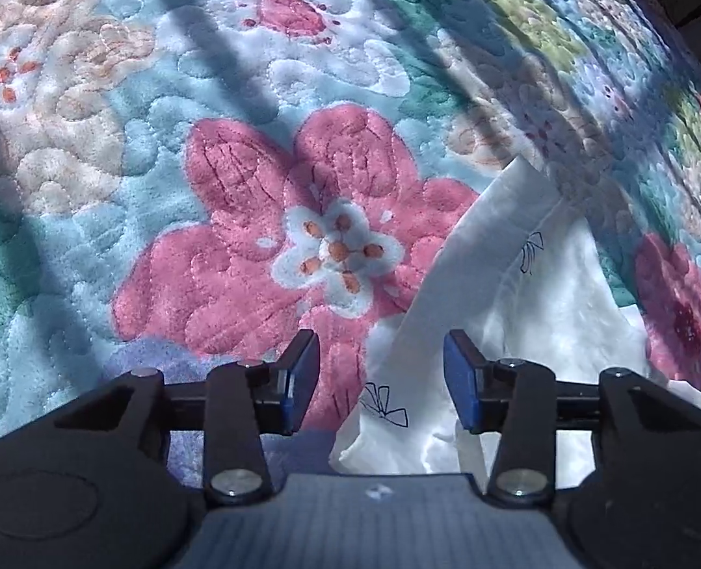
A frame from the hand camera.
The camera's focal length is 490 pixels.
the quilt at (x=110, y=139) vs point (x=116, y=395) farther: The quilt at (x=110, y=139).
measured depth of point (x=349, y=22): 25.7cm.
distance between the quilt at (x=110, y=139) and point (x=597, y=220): 29.2cm.
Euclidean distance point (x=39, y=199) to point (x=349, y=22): 19.9cm.
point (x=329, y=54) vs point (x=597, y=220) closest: Point (x=329, y=54).
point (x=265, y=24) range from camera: 23.3cm.
